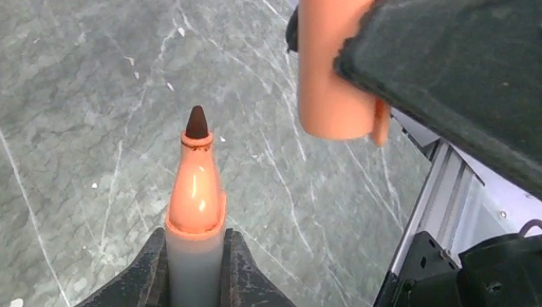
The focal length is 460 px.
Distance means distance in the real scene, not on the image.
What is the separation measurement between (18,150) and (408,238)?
1.315ft

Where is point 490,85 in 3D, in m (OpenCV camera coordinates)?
(0.040, -0.012, 0.089)

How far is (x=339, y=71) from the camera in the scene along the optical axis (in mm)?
81

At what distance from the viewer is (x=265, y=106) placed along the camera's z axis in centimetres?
47.8

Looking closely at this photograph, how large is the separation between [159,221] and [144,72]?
0.462ft

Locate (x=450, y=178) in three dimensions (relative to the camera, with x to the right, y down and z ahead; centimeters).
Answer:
(23.6, 3.5, 63.3)

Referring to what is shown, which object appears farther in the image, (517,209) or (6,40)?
(517,209)

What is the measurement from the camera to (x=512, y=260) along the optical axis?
363 millimetres

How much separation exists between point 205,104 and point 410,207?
0.277 meters

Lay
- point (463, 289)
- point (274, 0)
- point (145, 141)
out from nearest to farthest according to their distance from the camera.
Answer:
1. point (145, 141)
2. point (463, 289)
3. point (274, 0)

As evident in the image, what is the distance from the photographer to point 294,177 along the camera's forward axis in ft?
1.481

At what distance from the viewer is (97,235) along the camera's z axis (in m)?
0.301

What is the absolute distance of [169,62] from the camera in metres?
0.423

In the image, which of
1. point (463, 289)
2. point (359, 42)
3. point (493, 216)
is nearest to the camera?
point (359, 42)

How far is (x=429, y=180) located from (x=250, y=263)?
1.741ft

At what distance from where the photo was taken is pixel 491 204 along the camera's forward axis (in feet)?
2.190

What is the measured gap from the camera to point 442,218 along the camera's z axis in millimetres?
573

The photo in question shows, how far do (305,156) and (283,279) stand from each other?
0.142m

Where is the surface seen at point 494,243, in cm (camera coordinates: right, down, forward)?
(17.9, 7.3, 38.2)

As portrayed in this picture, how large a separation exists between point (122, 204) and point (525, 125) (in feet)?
0.926

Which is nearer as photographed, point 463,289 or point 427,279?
point 463,289

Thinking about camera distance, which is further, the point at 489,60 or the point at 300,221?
the point at 300,221

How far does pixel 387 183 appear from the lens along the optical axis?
0.545m
